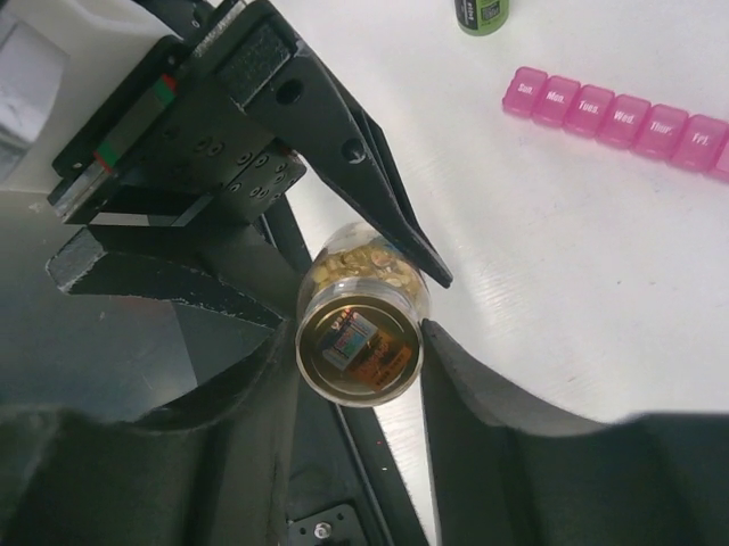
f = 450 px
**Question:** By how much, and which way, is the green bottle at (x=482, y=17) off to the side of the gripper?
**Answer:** right: 4.2 inches

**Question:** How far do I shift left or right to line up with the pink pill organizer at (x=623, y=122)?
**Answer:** right: 8.3 inches

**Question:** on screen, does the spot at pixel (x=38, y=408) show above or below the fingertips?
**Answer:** below

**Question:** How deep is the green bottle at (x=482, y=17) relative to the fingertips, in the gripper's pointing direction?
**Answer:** 14.2 inches

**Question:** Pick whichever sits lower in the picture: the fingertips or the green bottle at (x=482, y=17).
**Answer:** the fingertips

